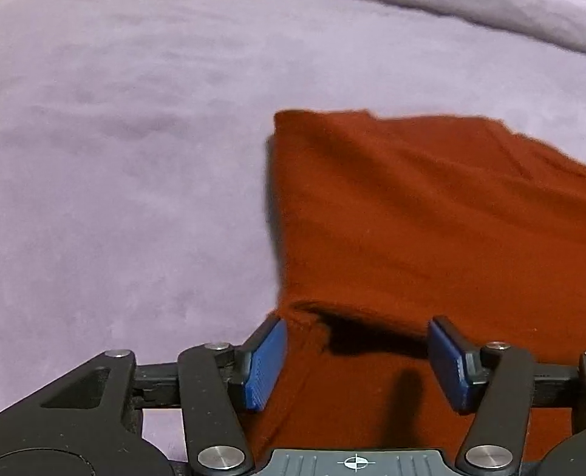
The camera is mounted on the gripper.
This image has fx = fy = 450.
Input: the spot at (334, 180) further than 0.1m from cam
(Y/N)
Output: Y
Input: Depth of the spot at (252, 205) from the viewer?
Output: 0.262m
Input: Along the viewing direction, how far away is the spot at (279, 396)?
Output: 0.167m
